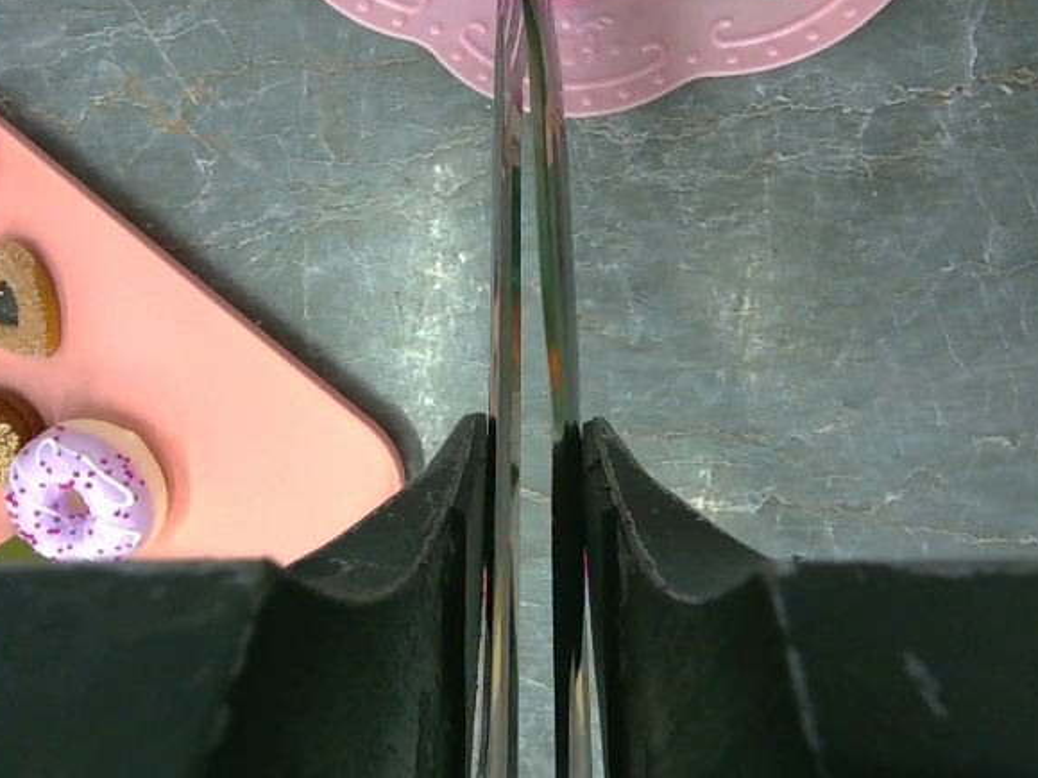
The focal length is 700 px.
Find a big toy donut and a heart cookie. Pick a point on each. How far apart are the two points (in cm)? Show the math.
Big toy donut: pixel (85, 483), depth ≈ 29.6 cm
Heart cookie: pixel (17, 299), depth ≈ 30.5 cm
Gap in the image plane ≈ 8.7 cm
Depth gap = 30.5 − 29.6 = 0.9 cm
Straight-line distance = √(gap in the image plane² + depth gap²) = √(8.7² + 0.9²) = 8.7 cm
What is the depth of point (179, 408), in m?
0.32
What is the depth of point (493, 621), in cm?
12.9
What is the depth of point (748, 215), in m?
0.26
